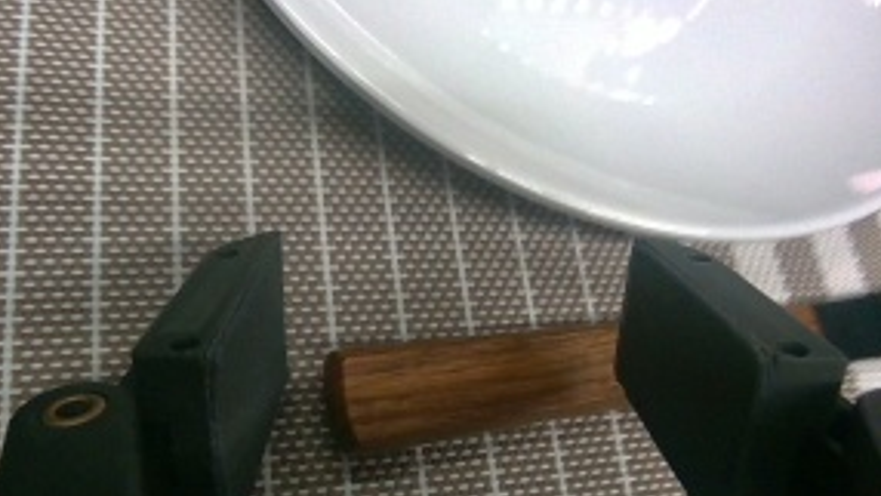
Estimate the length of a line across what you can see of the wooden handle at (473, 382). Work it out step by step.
Actual size: about 1.5 cm
Edge pixels: (469, 338), (479, 430)
Size in the image = sqrt((479 - 469)^2 + (430 - 338)^2) = 93 px
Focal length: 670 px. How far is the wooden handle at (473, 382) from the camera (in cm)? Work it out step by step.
Depth = focal length * actual size / size in the image = 670 * 1.5 / 93 = 10.8 cm
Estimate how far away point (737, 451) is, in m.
0.072
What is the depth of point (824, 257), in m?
0.149
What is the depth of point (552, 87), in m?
0.141
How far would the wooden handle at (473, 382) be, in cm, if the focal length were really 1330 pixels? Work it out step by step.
Depth = focal length * actual size / size in the image = 1330 * 1.5 / 93 = 21.5 cm
